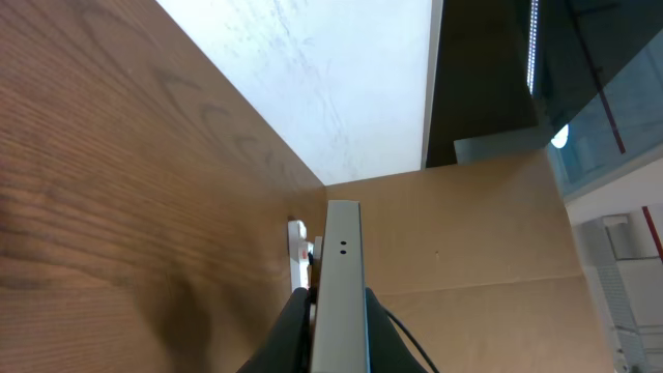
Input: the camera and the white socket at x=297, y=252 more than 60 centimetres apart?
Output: Yes
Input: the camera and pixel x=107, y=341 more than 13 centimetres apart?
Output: Yes
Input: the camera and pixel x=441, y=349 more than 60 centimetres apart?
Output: Yes
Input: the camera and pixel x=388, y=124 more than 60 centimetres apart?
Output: Yes
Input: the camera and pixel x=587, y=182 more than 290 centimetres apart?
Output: No
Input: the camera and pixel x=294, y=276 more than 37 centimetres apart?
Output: Yes
